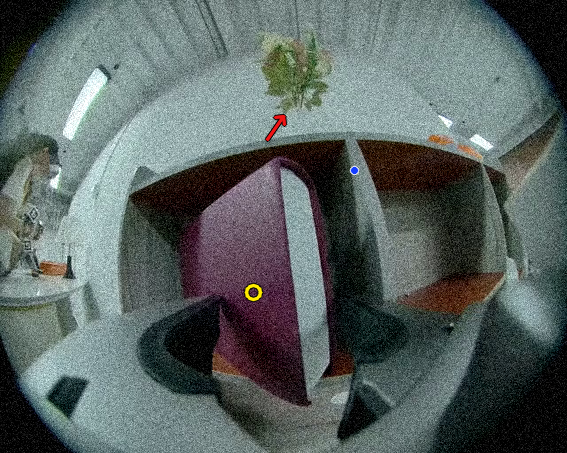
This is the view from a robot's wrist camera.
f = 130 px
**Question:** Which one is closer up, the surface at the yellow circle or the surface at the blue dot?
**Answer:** the surface at the yellow circle

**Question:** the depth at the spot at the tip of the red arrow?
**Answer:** around 30 centimeters

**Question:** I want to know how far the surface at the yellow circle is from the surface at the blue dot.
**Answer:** around 12 centimeters

